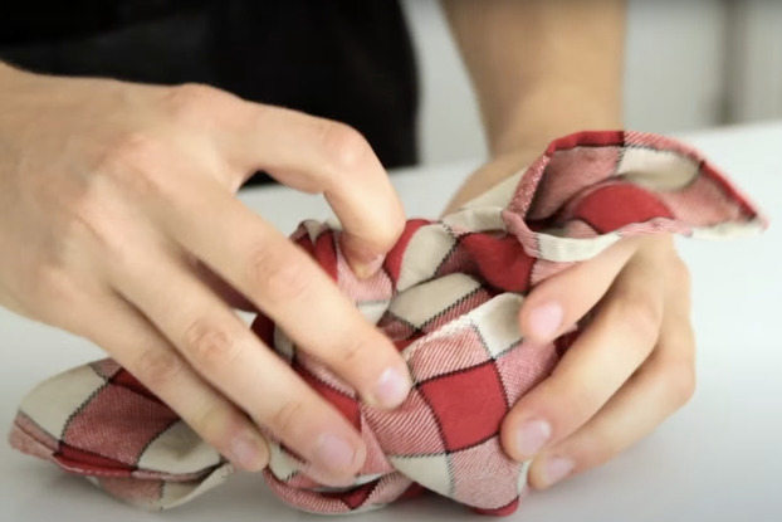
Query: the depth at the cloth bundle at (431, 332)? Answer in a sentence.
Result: I'd say 22.3 inches.
